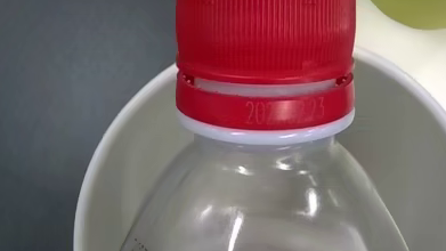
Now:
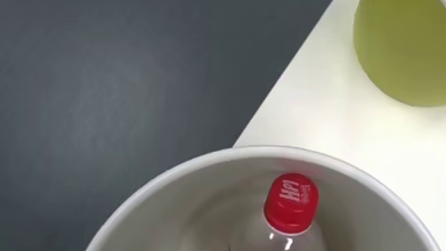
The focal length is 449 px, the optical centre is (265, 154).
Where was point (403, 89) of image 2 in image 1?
[408, 6]
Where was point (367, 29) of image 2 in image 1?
out of view
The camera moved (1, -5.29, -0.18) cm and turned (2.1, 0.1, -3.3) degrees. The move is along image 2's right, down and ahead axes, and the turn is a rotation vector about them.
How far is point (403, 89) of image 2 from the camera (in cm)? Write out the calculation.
Match in image 1: (408, 6)
Lens distortion: small
Without the rotation = (408, 6) rotated by (-2.1, -0.1, 3.3) degrees = (413, 32)
Shift in y = 32 − 89 = -57 px
Pixels from centre = 32 − 154 = -122 px
Depth = (focal length × move down − pixels from centre × move ahead) ÷ shift = (449 × (-5.29) − (-122) × (-0.18)) ÷ (-57) = (-2375.21 − 21.96) ÷ (-57) = -2397.17 ÷ (-57) = 42.1 cm
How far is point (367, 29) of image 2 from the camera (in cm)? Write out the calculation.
Match in image 1: out of view, so can't triangulate
Estimated depth ≈ 39.7 cm
